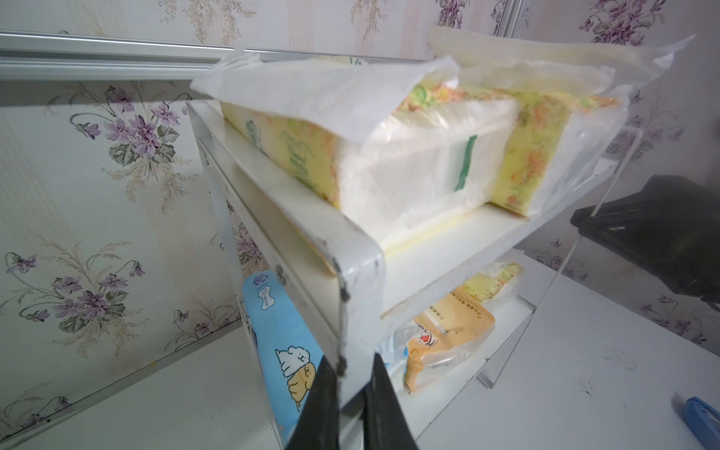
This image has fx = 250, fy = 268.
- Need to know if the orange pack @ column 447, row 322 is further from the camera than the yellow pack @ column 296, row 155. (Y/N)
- Y.
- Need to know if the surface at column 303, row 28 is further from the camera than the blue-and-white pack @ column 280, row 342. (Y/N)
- Y.
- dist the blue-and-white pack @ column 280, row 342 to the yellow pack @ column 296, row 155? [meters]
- ~0.155 m.
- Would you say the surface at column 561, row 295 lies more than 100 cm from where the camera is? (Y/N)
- N.
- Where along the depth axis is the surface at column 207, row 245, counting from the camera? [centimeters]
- ~38.6 cm.
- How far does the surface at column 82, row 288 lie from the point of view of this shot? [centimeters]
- ~30.4 cm.
